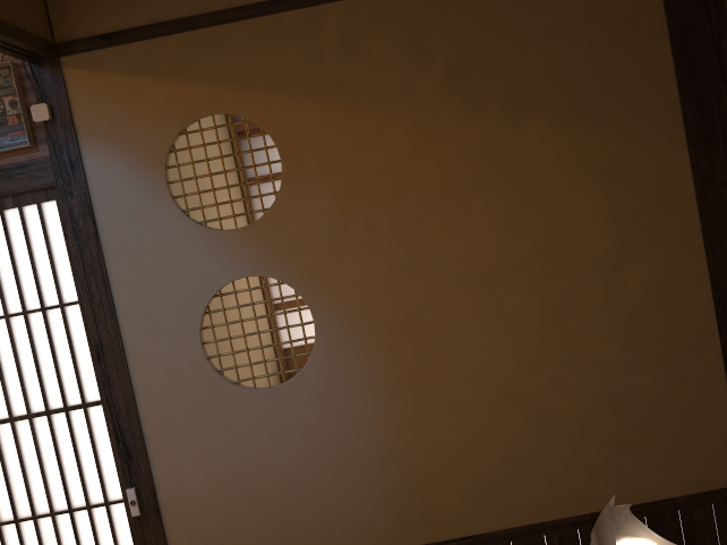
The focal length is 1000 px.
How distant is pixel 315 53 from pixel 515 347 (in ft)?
4.20

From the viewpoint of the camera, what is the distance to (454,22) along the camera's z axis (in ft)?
11.7

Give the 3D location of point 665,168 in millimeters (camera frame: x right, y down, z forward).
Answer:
(1083, -374, 3581)

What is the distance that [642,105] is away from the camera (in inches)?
140

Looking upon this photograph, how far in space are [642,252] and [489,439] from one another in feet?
2.89

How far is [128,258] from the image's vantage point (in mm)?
3672

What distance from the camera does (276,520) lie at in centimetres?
373

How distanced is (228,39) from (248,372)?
3.36m

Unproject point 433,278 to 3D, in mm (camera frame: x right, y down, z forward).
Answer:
(253, 21, 3639)

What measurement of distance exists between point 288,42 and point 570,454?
1813 millimetres

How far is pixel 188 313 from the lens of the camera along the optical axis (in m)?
3.68

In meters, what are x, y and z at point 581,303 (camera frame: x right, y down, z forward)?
(0.79, 0.11, 3.63)

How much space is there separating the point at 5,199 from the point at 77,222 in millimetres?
281

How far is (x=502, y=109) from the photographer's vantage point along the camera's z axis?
11.8ft

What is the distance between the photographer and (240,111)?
362cm

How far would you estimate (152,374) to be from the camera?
370 centimetres

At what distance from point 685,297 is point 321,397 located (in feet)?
4.52

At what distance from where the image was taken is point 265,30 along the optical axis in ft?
11.8
